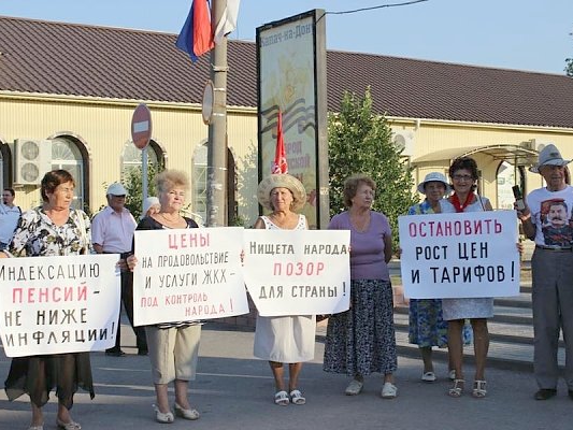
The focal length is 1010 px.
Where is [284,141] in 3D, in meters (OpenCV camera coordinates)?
(-0.03, -1.13, 15.45)

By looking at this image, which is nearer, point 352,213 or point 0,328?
point 0,328

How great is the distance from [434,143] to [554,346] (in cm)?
2550

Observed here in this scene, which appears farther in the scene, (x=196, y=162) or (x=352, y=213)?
(x=196, y=162)

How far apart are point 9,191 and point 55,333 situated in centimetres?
989

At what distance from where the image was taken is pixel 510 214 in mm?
8755

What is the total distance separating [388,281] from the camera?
9010 mm

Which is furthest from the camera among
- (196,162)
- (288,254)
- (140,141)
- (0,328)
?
(196,162)

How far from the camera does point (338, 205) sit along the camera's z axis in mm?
26379

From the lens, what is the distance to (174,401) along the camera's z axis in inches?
337

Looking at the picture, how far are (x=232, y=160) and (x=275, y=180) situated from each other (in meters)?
21.5

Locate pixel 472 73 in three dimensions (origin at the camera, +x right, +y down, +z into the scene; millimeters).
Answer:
(7718, -5866, 41740)

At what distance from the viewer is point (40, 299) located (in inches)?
299

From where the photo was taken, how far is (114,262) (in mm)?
7860

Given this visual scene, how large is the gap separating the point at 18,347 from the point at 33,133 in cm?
1993

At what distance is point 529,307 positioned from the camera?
13673 millimetres

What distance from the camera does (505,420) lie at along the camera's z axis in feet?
25.5

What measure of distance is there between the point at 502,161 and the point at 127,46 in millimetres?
13151

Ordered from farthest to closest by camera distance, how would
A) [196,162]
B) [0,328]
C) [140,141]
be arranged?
[196,162], [140,141], [0,328]

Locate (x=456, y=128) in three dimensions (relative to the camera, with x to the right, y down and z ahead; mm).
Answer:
(5787, -2948, 34266)

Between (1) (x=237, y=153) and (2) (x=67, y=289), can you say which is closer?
(2) (x=67, y=289)

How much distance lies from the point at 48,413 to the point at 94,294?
4.39 ft

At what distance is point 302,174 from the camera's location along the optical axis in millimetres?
15009
